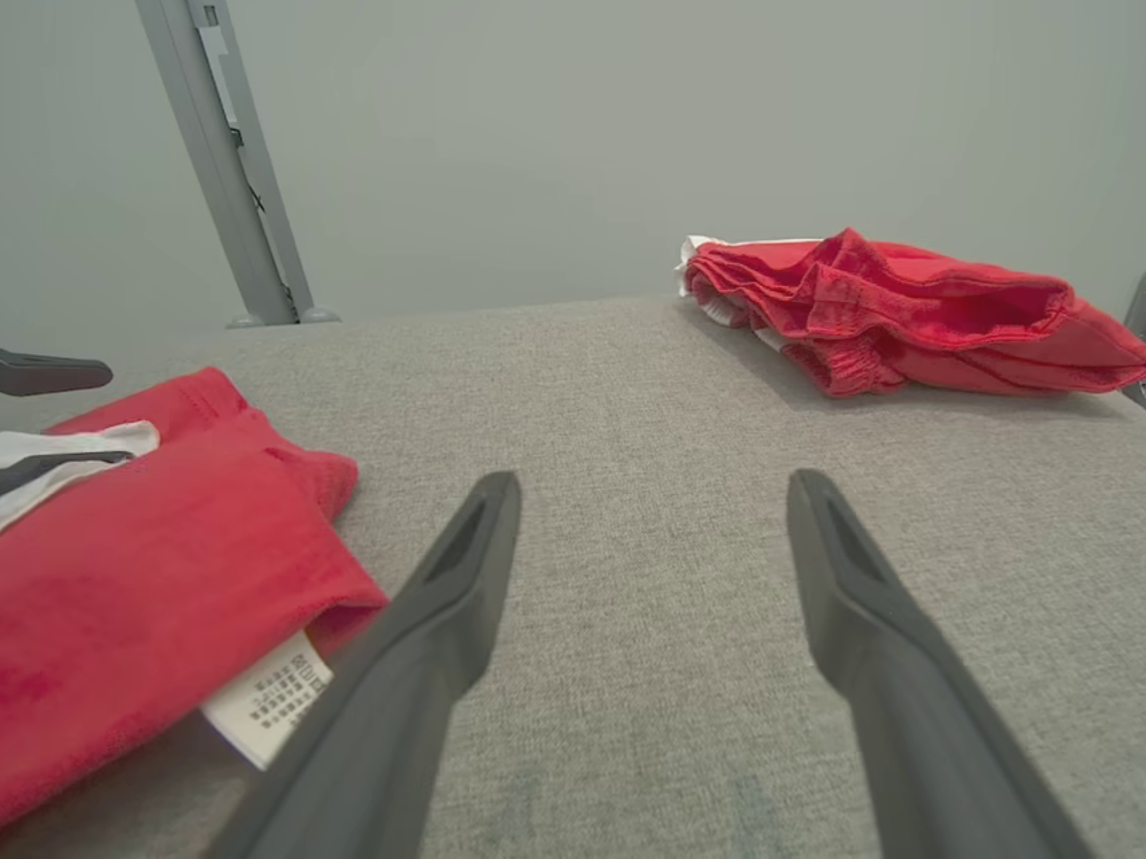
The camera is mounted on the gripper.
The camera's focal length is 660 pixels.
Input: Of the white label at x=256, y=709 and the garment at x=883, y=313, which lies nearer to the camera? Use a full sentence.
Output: Measured from the camera, the closer of the white label at x=256, y=709 and the garment at x=883, y=313 is the white label.
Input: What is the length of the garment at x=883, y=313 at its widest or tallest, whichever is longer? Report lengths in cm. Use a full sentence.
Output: Physically, the garment at x=883, y=313 is about 16.9 cm in length.
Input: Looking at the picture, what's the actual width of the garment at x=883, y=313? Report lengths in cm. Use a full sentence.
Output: Edge to edge, the garment at x=883, y=313 spans 5.1 cm.
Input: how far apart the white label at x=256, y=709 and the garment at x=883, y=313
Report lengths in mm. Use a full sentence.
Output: The real-world distance between the white label at x=256, y=709 and the garment at x=883, y=313 is approximately 220 mm.
